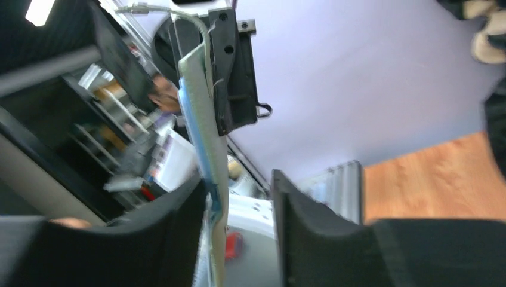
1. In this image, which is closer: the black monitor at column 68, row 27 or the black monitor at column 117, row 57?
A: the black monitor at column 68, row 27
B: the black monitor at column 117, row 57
B
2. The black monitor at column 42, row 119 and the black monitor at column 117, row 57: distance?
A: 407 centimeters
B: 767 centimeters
A
